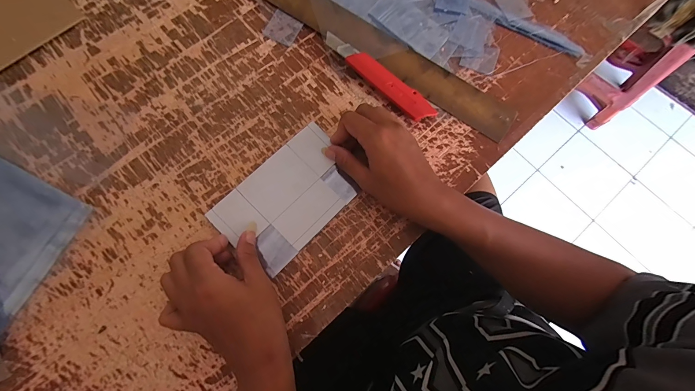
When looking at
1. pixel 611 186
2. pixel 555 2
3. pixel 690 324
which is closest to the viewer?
pixel 690 324

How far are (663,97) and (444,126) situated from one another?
5.782 feet

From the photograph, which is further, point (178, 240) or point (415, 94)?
point (415, 94)

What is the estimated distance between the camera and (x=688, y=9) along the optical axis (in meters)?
0.887

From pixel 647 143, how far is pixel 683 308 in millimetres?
1625

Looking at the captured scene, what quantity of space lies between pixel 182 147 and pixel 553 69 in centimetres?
50.8

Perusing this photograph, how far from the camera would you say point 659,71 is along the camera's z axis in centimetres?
105.9

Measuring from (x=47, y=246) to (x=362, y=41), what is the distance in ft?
1.469

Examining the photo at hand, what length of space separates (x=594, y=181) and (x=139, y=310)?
1.699 m

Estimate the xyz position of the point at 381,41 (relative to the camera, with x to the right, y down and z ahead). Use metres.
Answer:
(0.047, -0.210, 0.405)

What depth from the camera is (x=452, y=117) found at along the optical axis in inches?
15.40

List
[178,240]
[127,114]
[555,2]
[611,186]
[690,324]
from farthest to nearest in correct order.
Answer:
[611,186] > [555,2] > [127,114] > [178,240] > [690,324]

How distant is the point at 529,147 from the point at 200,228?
4.705ft

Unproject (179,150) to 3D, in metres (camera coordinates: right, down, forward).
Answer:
(-0.207, -0.055, 0.365)

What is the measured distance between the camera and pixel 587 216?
128.0cm

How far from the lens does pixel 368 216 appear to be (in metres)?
0.356

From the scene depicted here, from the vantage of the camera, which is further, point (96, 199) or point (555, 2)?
point (555, 2)

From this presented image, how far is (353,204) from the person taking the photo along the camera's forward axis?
0.359 metres

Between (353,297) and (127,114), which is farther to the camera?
(127,114)

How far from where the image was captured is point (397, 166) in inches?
11.93

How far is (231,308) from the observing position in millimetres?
258

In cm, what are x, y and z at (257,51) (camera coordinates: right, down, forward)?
(-12.2, -19.7, 40.5)

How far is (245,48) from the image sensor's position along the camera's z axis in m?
0.406
